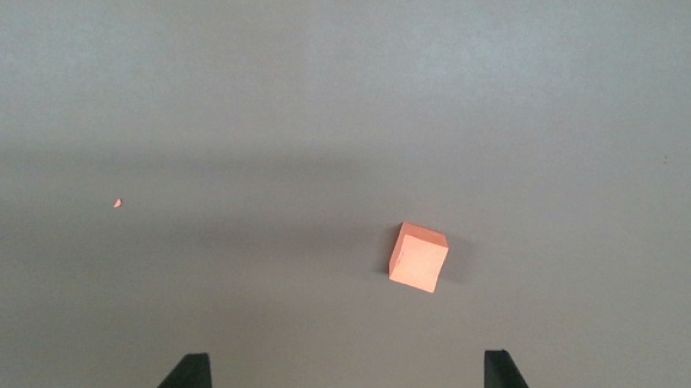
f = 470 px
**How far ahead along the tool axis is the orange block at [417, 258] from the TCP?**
0.405 meters

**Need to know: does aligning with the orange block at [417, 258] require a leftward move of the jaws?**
no

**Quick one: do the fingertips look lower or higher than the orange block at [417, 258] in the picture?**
lower

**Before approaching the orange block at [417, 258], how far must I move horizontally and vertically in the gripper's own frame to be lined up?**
right 0.062 meters, then down 0.072 meters

